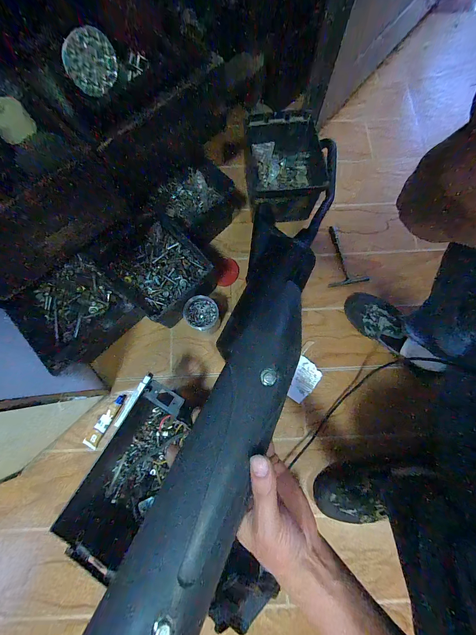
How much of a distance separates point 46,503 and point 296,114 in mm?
1040

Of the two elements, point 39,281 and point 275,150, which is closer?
point 39,281

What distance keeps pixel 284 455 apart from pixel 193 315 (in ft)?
1.196

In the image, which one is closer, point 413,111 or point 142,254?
point 142,254

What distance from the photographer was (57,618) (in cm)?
47.7

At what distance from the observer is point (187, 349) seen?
23.44 inches

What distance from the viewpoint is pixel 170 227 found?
2.007ft

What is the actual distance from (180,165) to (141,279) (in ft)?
0.950

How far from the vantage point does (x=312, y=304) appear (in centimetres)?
61.4

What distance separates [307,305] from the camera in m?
0.613

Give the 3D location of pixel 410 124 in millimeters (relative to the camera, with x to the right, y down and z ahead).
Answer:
(504, -561, 710)

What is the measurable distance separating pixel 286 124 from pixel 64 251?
58.8cm

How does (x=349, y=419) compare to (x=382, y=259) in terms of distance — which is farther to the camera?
(x=382, y=259)

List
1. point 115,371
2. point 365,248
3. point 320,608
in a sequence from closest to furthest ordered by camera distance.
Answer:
point 320,608
point 115,371
point 365,248

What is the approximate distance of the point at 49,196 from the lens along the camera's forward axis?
18.99 inches

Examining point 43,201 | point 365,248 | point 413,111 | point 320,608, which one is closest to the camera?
point 320,608

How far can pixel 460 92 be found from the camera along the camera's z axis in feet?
2.339

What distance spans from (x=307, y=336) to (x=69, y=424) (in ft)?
1.917

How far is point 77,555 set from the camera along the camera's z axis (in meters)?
0.374

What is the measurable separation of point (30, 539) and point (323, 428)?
0.665 metres

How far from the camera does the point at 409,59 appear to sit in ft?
2.490

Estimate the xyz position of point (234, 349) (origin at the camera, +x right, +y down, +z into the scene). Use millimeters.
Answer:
(-8, 69, 531)

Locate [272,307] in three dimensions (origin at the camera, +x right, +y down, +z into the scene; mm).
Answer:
(79, -24, 568)
